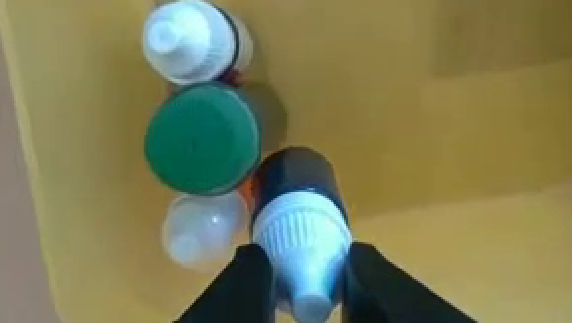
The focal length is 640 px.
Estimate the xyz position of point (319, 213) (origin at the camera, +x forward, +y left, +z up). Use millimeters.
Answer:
(109, -6, -9)

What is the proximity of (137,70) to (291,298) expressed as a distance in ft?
0.266

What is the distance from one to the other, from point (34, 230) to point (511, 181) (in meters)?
0.130

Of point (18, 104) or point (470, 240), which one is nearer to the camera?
point (18, 104)

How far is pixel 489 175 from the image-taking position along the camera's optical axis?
0.166m

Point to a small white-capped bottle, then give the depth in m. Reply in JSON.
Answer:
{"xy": [297, 238], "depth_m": 0.104}

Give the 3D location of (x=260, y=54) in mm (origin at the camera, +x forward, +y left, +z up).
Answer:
(167, 7, 28)

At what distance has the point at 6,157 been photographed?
0.177 metres

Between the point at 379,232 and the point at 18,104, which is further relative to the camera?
the point at 379,232

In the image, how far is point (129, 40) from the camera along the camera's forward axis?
15.6cm

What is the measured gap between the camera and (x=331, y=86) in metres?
0.167

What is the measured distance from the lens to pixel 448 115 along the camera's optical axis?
0.165 m

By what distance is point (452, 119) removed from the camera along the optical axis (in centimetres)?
16.5

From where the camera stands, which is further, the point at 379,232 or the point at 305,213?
the point at 379,232

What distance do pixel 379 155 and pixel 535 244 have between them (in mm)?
45

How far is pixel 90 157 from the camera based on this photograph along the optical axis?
0.405ft

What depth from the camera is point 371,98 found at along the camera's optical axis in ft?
0.546

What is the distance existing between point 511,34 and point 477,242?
0.175ft

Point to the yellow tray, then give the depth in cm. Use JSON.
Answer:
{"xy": [497, 76], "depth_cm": 16.3}
